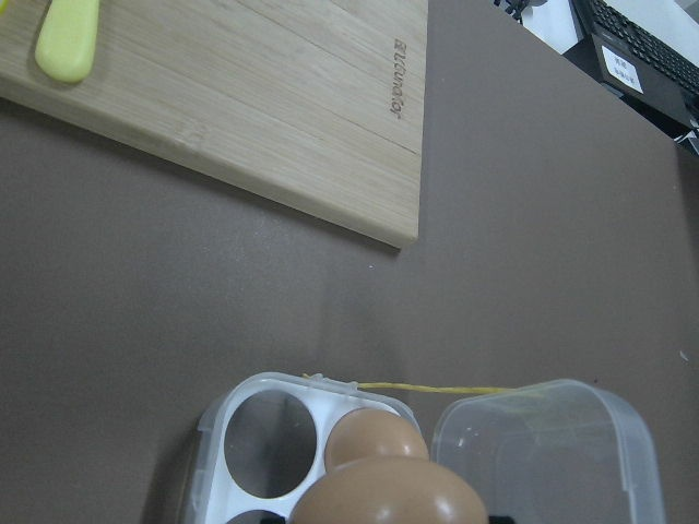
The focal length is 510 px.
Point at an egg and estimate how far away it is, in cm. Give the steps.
Position in the image: (377, 490)
Endpoints: (308, 490), (472, 490)
Size in the image = 472 - 308 = 164 px
Physical size ≈ 4.9 cm
Depth = focal length × physical size / size in the image = 510 × 4.9 / 164 = 15.2 cm
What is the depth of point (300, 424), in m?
0.25
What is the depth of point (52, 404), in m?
0.20
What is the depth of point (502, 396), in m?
0.21
